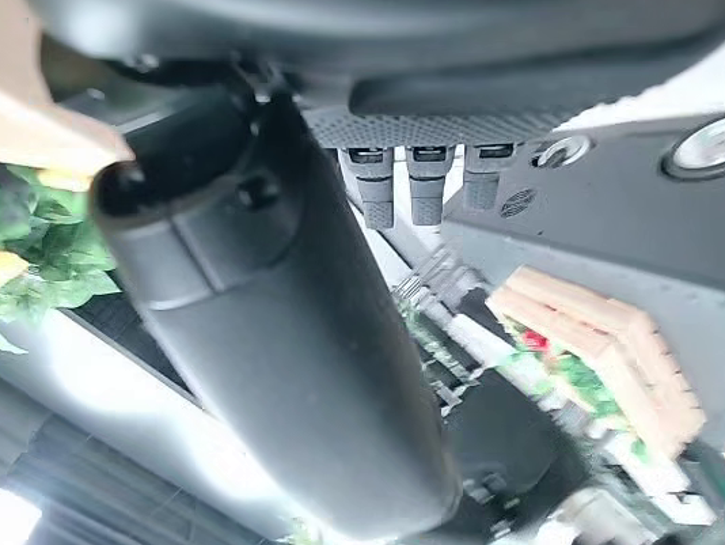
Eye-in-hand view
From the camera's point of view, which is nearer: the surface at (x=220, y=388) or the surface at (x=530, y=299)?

the surface at (x=220, y=388)

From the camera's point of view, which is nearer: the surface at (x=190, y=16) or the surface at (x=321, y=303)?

the surface at (x=190, y=16)

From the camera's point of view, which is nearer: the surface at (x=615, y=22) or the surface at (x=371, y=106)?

the surface at (x=615, y=22)

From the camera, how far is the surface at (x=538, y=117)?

74 mm

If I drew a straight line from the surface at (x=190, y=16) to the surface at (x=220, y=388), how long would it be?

54 mm

